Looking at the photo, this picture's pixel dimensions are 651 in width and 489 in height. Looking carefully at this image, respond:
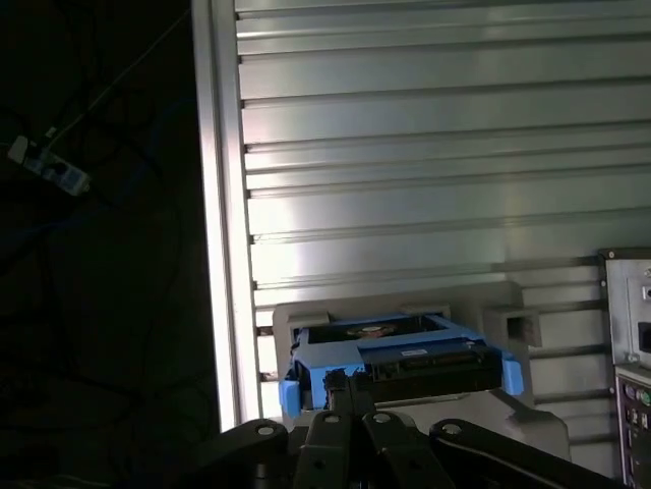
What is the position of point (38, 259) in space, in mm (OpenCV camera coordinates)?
(-820, 28, 1137)

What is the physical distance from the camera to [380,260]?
13.89 inches

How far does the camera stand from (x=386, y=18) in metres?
0.357

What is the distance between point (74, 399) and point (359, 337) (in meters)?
1.198

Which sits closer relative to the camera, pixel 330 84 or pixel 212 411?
pixel 330 84

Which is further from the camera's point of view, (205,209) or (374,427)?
(205,209)

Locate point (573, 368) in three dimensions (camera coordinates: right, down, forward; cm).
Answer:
(22.1, 10.6, 35.5)

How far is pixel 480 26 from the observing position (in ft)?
1.176

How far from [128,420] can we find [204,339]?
31.8cm

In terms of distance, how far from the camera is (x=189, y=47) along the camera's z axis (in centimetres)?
118.1

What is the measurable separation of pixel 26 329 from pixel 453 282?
125.1 cm

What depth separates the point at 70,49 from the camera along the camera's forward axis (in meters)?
1.161

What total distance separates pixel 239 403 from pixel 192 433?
949 millimetres

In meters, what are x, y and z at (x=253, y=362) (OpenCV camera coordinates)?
(-0.062, 0.098, 0.348)

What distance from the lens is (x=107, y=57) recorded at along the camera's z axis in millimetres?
1166

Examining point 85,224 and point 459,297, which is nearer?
point 459,297

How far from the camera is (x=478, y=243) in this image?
1.165 feet

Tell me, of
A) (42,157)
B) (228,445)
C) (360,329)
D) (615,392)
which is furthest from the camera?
(42,157)

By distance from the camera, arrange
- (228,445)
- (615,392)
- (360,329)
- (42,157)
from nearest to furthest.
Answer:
(228,445)
(360,329)
(615,392)
(42,157)

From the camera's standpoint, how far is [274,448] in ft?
0.347

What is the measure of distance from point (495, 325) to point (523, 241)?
0.284ft

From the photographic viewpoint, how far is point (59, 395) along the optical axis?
1138mm

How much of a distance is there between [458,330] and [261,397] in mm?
190
